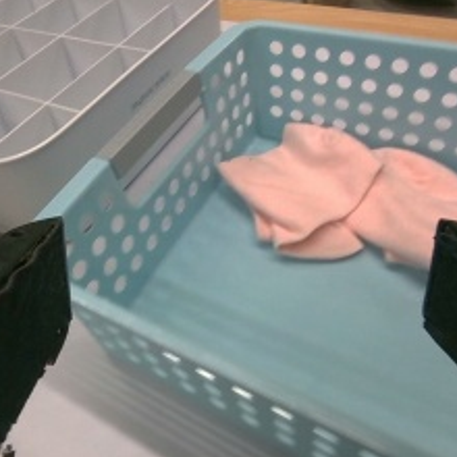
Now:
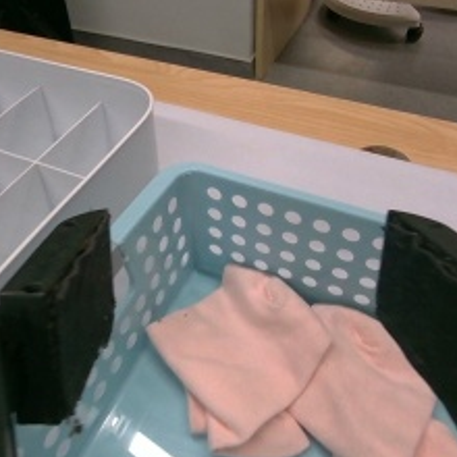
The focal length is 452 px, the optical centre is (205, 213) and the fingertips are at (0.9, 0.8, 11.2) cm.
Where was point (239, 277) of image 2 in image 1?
[298, 130]
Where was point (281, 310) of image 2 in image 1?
[337, 145]
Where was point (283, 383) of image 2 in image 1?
[339, 202]
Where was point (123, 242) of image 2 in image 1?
[201, 71]
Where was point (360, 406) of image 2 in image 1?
[408, 209]
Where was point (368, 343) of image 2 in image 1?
[418, 174]
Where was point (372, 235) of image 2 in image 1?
[421, 62]
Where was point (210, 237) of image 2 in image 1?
[272, 98]
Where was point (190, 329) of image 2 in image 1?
[255, 167]
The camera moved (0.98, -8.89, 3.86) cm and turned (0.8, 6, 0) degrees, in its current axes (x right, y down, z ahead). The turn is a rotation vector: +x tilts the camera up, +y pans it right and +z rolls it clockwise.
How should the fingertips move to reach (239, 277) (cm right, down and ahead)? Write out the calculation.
In image 1: (298, 130)
Lens distortion: small
Without the rotation = (298, 130) rotated by (-0.8, -6, 0) degrees = (249, 138)
Parallax in y = 138 - 277 = -139 px
Pixels from centre = 138 - 213 = -75 px
Depth = (focal length * move down - pixels from centre * move ahead) / parallax = (452 * (-8.89) - (-75) * 3.86) / (-139) = (-4018.28 - (-289.5)) / (-139) = -3728.78 / (-139) = 26.8 cm
Right of the camera = (x - centre x) * depth / focal length = (239 - 205) * 26.8 / 452 = 2.0 cm
Down from the camera = (y - centre y) * depth / focal length = (277 - 213) * 26.8 / 452 = 3.8 cm
From the fingertips = (right, down, depth) - fingertips = (2.0, 3.8, 26.8) - (0.9, 0.8, 11.2) = (1.1, 3.0, 15.6) cm
Between the fingers? no
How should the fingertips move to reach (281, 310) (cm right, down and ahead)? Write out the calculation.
In image 1: (337, 145)
Lens distortion: small
Without the rotation = (337, 145) rotated by (-0.8, -6, 0) degrees = (287, 153)
Parallax in y = 153 - 310 = -157 px
Pixels from centre = 153 - 213 = -60 px
Depth = (focal length * move down - pixels from centre * move ahead) / parallax = (452 * (-8.89) - (-60) * 3.86) / (-157) = (-4018.28 - (-231.6)) / (-157) = -3786.68 / (-157) = 24.1 cm
Right of the camera = (x - centre x) * depth / focal length = (281 - 205) * 24.1 / 452 = 4.1 cm
Down from the camera = (y - centre y) * depth / focal length = (310 - 213) * 24.1 / 452 = 5.2 cm
From the fingertips = (right, down, depth) - fingertips = (4.1, 5.2, 24.1) - (0.9, 0.8, 11.2) = (3.2, 4.4, 12.9) cm
Between the fingers? no
